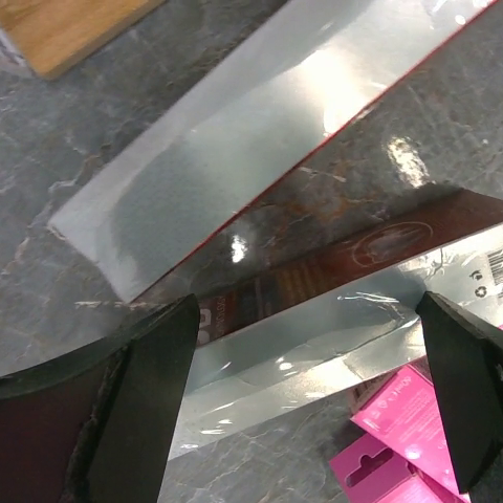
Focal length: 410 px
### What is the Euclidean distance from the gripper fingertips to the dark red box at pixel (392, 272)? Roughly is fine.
roughly 3 centimeters

